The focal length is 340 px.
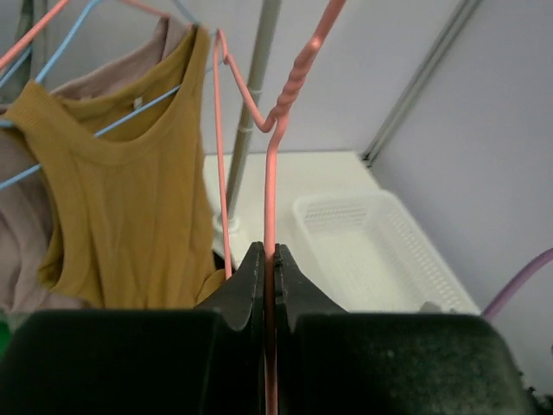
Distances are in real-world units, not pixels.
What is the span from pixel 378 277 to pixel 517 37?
0.56 m

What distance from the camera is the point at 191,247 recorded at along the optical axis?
0.52 metres

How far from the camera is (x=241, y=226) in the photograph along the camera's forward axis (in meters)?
0.69

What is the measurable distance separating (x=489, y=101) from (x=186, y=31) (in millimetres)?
654

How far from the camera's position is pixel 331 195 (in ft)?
2.24

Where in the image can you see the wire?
(270,216)

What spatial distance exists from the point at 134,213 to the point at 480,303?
2.590 feet

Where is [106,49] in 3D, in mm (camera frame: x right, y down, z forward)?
(-277, -260, 539)

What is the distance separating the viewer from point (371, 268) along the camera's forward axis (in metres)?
0.72

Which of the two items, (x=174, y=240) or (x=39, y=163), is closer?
(x=39, y=163)

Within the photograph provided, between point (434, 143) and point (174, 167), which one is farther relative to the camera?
point (434, 143)

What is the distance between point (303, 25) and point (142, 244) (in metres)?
0.50

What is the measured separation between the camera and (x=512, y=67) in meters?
0.68

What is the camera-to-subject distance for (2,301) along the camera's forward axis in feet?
1.12

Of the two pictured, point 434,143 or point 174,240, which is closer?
point 174,240

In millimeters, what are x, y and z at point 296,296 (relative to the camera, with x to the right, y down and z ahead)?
(5, 23, 89)

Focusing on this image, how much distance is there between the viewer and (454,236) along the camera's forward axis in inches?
32.73

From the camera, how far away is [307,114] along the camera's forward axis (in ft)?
2.68
